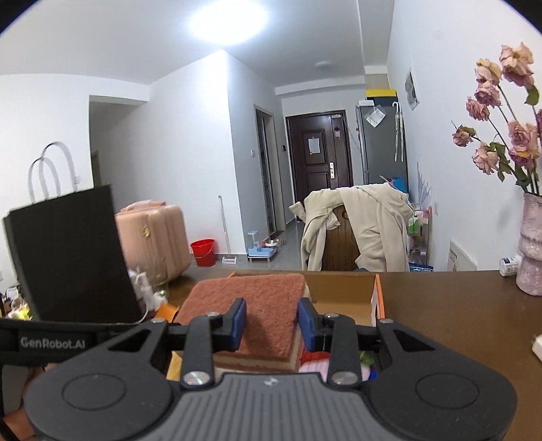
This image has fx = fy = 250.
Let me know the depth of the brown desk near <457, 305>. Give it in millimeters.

418 millimeters

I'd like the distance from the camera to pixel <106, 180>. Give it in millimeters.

3601 millimeters

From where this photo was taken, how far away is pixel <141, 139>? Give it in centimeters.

311.7 centimeters

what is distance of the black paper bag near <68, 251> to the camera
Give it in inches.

14.4 inches

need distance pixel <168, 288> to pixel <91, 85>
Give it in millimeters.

3098 millimeters

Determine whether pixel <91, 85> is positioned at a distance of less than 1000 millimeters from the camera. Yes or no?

no

